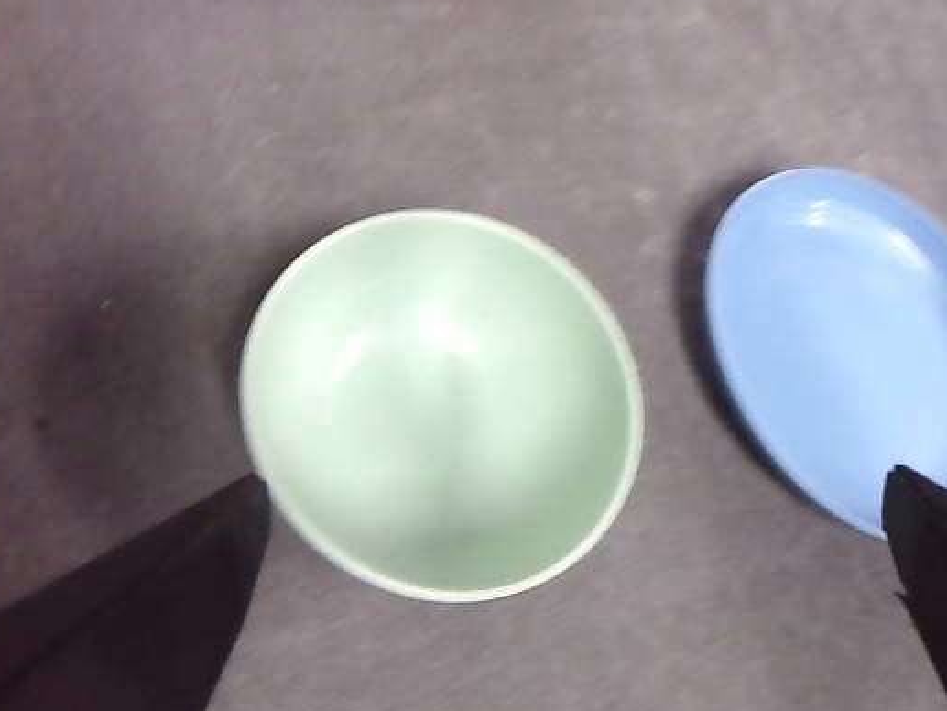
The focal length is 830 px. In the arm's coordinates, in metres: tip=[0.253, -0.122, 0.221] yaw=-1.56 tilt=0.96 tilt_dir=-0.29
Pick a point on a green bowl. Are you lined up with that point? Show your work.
Green bowl: at (442, 398)
Going straight down, the gripper lands at: (361, 666)
Error right in the image ~ 0.018 m
Error up in the image ~ 0.097 m
Image right, in the arm's axes = (cos(yaw), sin(yaw)) = (cos(-1.56), sin(-1.56)) = (0.011, -1.000)
Image up, in the arm's axes = (-sin(yaw), cos(yaw)) = (1.000, 0.011)
Move = error right * image right + error up * image up = 0.018 * (0.011, -1.000) + 0.097 * (1.000, 0.011) = (0.097, -0.017) m
Goal = tip + move = (0.253, -0.122) + (0.097, -0.017) = (0.350, -0.139) m
Length of the move = sqrt(0.097**2 + (-0.017)**2) = 0.098 m
Lined up (within 0.02 m)? 0.098 >= 0.02, so no
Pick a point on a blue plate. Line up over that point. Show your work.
Blue plate: at (869, 349)
Going straight down, the gripper lands at: (361, 666)
Error right in the image ~ 0.243 m
Error up in the image ~ 0.161 m
Image right, in the arm's axes = (cos(yaw), sin(yaw)) = (cos(-1.56), sin(-1.56)) = (0.011, -1.000)
Image up, in the arm's axes = (-sin(yaw), cos(yaw)) = (1.000, 0.011)
Move = error right * image right + error up * image up = 0.243 * (0.011, -1.000) + 0.161 * (1.000, 0.011) = (0.164, -0.241) m
Goal = tip + move = (0.253, -0.122) + (0.164, -0.241) = (0.417, -0.363) m
Length of the move = sqrt(0.164**2 + (-0.241)**2) = 0.292 m
Lined up to begin with (within 0.02 m)? 0.292 >= 0.02, so no
